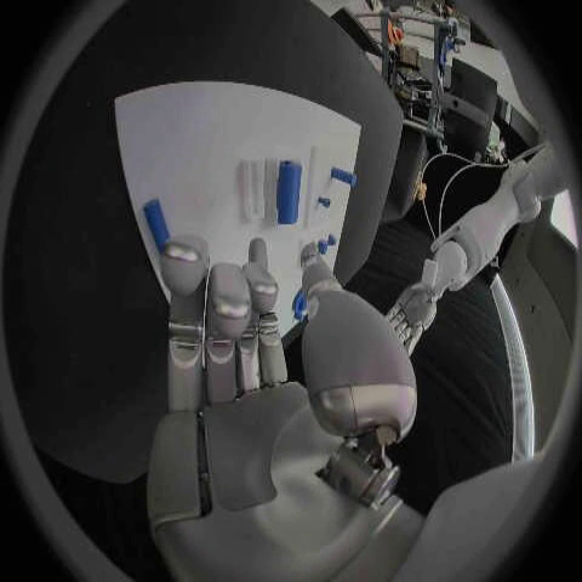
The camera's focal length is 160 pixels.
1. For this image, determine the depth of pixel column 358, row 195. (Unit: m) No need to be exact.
Roughly 0.38 metres.
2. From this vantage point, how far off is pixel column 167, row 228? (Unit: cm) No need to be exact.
About 12 centimetres.
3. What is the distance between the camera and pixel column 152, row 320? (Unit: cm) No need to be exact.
It's roughly 14 centimetres from the lens.
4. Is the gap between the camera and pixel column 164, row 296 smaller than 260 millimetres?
yes
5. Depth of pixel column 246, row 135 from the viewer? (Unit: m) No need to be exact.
About 0.13 metres.
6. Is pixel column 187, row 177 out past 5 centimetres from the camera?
yes
